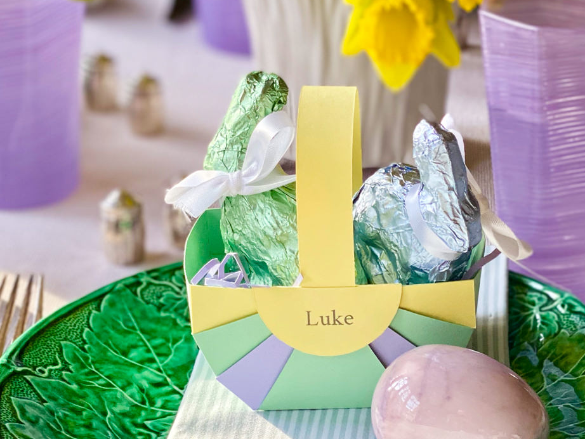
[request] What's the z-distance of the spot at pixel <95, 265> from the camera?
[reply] Approximately 77.5 cm.
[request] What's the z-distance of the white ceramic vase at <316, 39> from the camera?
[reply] Approximately 81.1 cm.
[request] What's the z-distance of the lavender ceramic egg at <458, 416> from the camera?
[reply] Approximately 51.4 cm.
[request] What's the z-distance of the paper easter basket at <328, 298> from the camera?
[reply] Approximately 55.0 cm.
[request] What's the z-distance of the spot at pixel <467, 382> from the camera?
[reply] Approximately 52.2 cm.
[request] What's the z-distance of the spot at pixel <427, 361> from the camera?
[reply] Approximately 53.2 cm.
